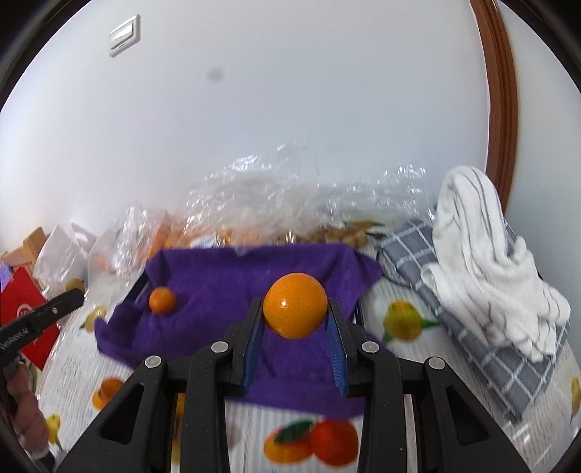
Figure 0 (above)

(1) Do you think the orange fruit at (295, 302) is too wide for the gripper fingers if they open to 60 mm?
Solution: no
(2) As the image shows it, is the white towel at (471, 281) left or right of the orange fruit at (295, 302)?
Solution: right
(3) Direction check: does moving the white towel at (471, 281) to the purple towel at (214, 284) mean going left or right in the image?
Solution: left
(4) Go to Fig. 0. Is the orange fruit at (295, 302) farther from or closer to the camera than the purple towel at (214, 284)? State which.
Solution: closer
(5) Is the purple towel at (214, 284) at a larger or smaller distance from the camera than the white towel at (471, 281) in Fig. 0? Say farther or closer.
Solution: farther
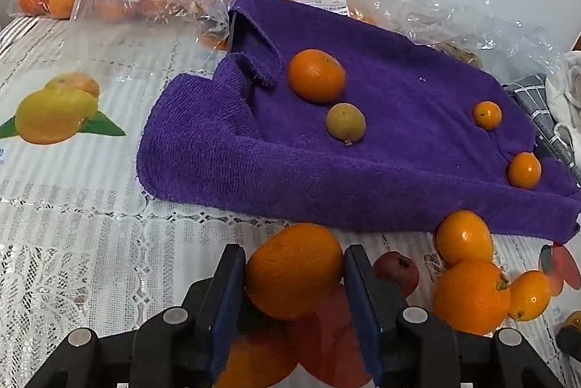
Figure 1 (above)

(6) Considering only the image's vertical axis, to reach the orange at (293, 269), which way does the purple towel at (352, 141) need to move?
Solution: down
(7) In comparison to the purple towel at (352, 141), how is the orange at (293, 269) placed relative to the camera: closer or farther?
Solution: closer
